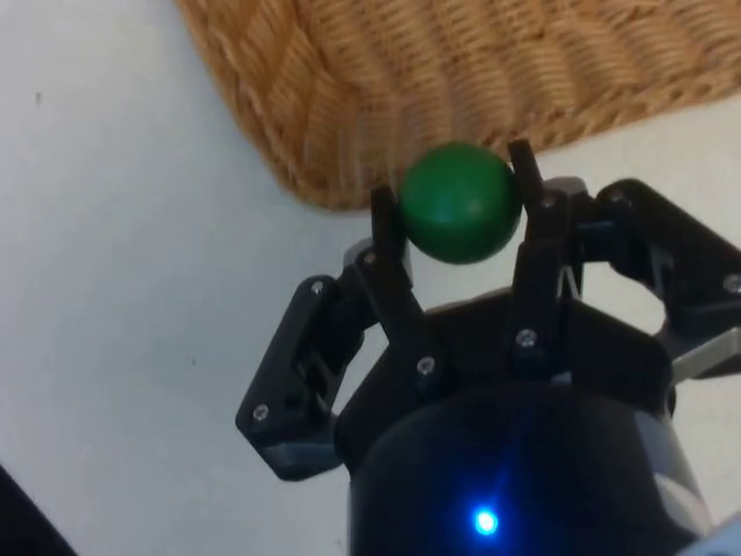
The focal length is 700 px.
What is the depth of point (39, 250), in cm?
41.2
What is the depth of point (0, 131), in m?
0.37
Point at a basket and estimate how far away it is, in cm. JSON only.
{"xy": [346, 81], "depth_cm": 32.8}
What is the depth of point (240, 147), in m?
0.37
